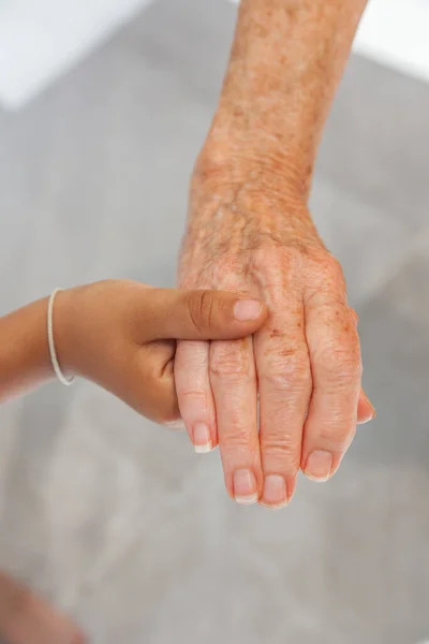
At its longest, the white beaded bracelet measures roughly 49 mm.
